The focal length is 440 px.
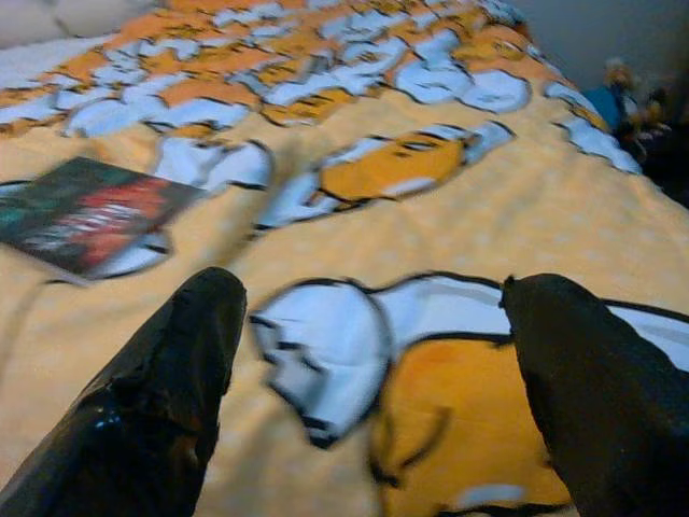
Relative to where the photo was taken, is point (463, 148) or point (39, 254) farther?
point (463, 148)

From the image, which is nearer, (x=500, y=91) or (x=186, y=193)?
(x=186, y=193)

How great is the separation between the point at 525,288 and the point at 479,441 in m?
0.177

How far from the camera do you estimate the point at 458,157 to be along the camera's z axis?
0.401 metres

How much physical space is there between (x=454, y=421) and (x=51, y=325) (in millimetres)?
258

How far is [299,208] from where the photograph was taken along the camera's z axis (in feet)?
1.205

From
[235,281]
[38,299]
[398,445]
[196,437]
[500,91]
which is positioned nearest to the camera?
[196,437]

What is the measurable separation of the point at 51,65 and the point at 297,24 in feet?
1.757

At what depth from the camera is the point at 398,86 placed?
0.566 metres

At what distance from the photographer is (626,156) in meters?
0.415

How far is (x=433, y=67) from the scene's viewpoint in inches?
23.87

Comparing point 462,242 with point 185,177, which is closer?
point 462,242

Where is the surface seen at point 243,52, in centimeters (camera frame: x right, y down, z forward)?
(-18.9, -38.4, 82.4)

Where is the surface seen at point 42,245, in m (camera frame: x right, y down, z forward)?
(-0.236, -0.010, 0.343)

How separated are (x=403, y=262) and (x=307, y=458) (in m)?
0.141

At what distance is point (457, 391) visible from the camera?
0.252 m

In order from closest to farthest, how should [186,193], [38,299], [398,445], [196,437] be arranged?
[196,437], [398,445], [38,299], [186,193]

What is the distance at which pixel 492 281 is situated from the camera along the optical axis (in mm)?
292

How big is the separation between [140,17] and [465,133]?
1103 millimetres

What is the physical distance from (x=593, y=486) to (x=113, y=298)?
294 mm

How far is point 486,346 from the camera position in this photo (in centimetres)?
26.1

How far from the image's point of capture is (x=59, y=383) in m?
0.261

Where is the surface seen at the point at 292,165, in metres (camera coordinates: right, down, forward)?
(-0.047, -0.083, 0.398)
